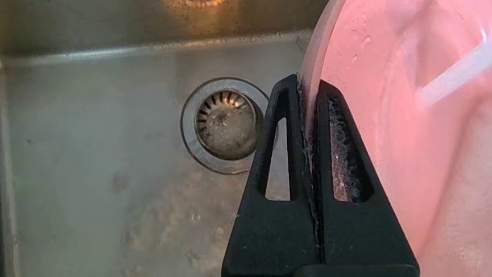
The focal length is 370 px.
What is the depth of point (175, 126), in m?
0.404
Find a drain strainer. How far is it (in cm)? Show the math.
Position in the image: (226, 105)
Endpoints: (208, 168), (232, 78)
Apparent size = sqrt((232 - 208)^2 + (168 - 78)^2) = 93 px
True size: about 10.8 cm
Distance from the camera = focal length * true size / apparent size = 370 * 10.8 / 93 = 43.0 cm
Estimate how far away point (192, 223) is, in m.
0.383
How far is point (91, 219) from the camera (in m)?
0.355
